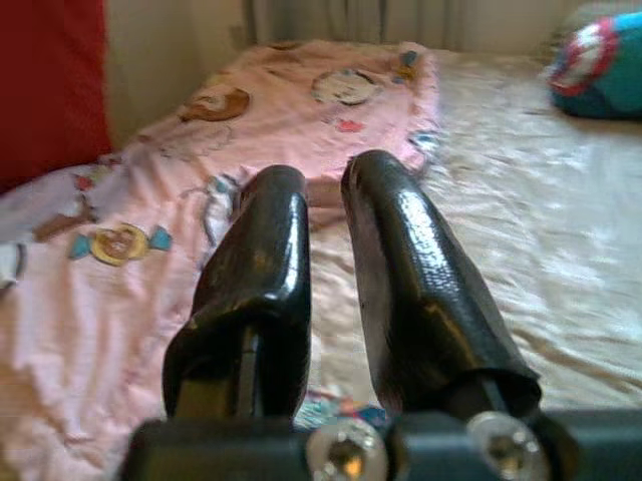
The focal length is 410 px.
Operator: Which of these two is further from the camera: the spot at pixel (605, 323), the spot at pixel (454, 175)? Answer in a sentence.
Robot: The spot at pixel (454, 175) is farther.
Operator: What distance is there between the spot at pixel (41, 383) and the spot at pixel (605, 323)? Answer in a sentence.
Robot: My estimate is 26.0 inches.
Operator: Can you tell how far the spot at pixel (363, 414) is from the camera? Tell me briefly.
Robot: Looks like 16.5 inches.
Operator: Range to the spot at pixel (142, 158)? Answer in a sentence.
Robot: I'd estimate 31.6 inches.
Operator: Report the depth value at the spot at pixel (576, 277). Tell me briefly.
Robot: Around 22.4 inches.
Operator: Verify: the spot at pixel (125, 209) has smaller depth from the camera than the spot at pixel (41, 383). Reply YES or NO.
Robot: NO.
